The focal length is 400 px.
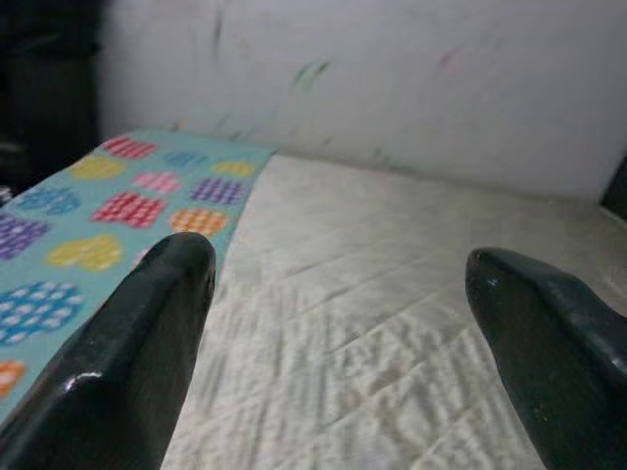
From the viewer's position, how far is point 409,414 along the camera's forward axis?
0.54 meters

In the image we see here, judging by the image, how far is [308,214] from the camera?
3.313ft

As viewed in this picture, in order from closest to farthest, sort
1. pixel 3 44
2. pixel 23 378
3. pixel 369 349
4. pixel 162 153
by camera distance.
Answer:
pixel 23 378, pixel 369 349, pixel 3 44, pixel 162 153

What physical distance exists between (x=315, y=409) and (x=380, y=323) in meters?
0.22

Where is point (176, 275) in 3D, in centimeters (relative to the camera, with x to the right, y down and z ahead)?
(-2.7, 0.8, 7.6)

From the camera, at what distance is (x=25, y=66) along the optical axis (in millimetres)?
980

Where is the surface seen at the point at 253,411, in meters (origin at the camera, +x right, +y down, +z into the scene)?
(-0.082, 0.224, 0.501)

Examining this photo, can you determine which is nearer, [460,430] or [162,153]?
[460,430]

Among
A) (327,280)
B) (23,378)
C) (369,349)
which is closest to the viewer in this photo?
(23,378)

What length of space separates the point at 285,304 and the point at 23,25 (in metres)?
0.89

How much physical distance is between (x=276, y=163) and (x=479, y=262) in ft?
4.05

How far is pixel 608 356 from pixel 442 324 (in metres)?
0.70

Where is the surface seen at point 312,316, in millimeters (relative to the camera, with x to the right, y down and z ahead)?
(-10, 140, 678)

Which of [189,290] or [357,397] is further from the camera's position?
[357,397]

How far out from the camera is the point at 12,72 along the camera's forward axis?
951 mm

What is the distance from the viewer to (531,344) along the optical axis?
0.241ft

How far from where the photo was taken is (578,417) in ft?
0.20

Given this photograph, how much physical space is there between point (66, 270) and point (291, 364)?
429mm

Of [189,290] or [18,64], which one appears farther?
[18,64]

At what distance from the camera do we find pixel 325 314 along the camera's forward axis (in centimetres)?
68.8

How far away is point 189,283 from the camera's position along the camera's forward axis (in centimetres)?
8.0

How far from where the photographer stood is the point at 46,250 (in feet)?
2.36

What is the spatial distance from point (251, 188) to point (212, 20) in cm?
57.4
